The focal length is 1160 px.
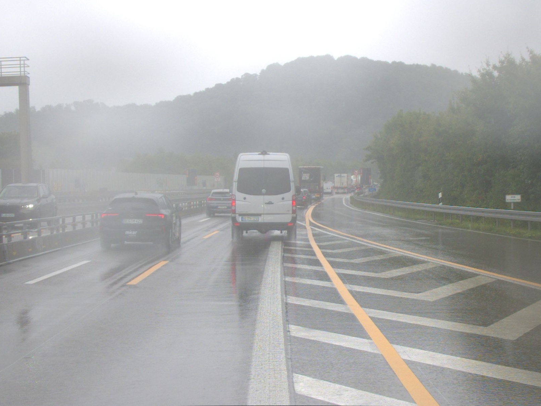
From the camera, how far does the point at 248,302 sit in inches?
1330

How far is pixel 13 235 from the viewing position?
2397 centimetres

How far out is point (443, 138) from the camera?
7547 centimetres

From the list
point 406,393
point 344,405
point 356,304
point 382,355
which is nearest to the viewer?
point 344,405

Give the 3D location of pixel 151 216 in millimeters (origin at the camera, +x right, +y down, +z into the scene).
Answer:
(-2892, 325, 28175)

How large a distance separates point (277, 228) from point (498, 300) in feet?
36.3

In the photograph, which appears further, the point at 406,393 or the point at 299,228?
the point at 299,228

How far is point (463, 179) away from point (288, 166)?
117 feet

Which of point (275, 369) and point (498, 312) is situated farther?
point (498, 312)

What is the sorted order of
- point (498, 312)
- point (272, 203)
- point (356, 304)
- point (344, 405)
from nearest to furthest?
point (344, 405) → point (356, 304) → point (272, 203) → point (498, 312)

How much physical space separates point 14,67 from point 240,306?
35032 mm

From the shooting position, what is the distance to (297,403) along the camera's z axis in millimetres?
8287

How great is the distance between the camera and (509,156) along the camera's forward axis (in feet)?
180

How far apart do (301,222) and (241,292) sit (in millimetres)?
2669

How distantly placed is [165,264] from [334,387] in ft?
47.5

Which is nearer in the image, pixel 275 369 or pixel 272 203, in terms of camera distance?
pixel 275 369

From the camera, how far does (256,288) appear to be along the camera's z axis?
3379cm

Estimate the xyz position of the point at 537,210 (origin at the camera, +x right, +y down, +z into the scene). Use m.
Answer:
(9.47, 0.28, 41.07)

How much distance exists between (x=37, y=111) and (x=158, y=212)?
1459 inches

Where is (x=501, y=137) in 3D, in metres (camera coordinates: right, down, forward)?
(11.17, -3.14, 55.96)

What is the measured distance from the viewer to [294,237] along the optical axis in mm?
33777

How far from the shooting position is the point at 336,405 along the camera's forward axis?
8249mm

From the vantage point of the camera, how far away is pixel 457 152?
64522 millimetres
